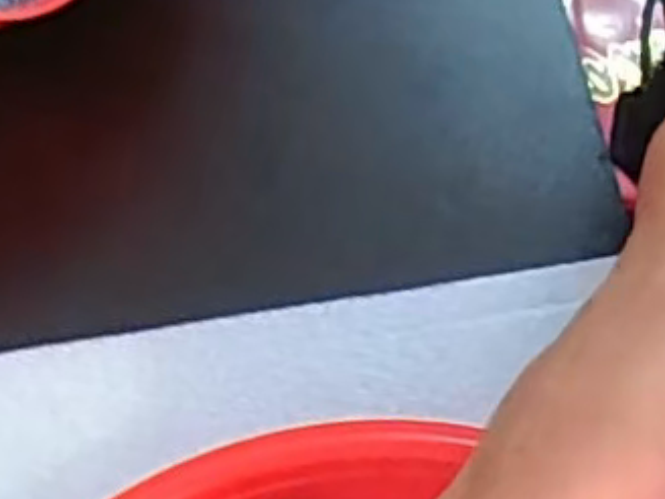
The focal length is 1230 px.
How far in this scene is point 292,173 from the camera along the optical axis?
417 millimetres

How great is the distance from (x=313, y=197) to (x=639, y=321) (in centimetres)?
22.1

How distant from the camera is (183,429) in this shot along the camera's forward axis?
1.094 ft

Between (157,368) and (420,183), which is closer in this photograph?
(157,368)

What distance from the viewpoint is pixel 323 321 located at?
1.114ft

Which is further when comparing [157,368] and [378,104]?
[378,104]

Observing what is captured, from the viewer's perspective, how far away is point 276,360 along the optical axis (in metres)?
0.336

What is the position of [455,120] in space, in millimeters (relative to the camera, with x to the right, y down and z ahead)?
(40, -42, 402)

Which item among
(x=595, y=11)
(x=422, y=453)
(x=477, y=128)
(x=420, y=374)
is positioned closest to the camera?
(x=422, y=453)

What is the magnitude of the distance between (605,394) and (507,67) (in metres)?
0.208

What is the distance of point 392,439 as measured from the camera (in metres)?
0.301

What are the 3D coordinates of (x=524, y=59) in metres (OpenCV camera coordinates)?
(0.060, -0.060, 0.389)

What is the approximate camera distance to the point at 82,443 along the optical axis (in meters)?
0.334

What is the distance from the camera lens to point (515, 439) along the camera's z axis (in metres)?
0.199

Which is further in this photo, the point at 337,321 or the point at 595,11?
the point at 595,11

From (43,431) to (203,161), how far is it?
116mm

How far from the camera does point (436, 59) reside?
39.7cm

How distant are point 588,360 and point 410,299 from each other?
13.5 cm

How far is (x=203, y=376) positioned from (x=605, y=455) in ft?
0.539

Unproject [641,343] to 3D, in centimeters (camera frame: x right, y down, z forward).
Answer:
(5.2, 1.6, 20.3)

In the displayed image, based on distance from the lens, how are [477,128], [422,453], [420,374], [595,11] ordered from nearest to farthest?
[422,453]
[420,374]
[477,128]
[595,11]

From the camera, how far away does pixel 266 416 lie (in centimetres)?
33.3

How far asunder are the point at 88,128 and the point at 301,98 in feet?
0.230
